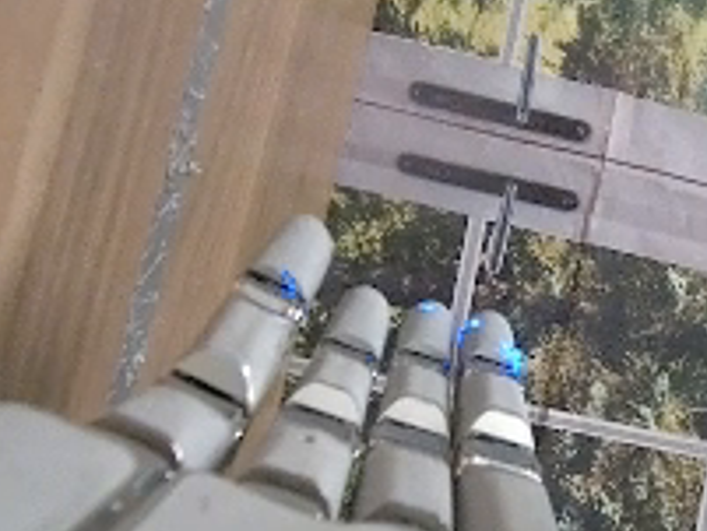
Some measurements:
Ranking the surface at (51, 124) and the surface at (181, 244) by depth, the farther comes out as the surface at (181, 244).
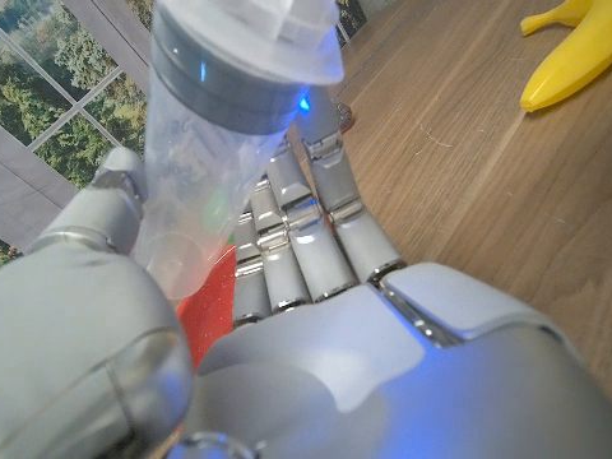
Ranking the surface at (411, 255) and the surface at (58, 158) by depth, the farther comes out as the surface at (58, 158).
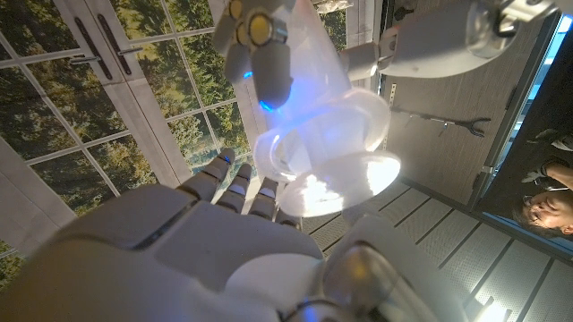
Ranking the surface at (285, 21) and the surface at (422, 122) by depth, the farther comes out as the surface at (422, 122).
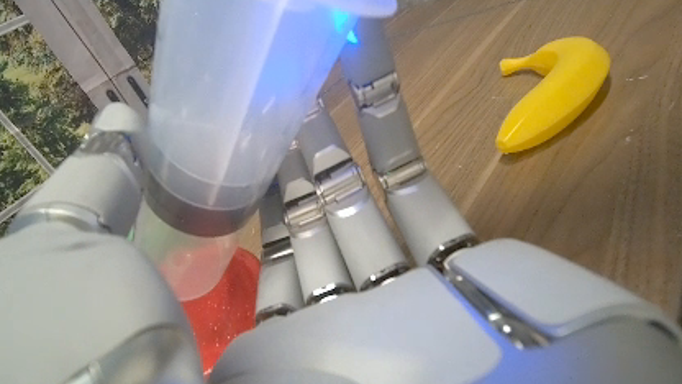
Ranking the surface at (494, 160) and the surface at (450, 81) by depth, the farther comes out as the surface at (450, 81).
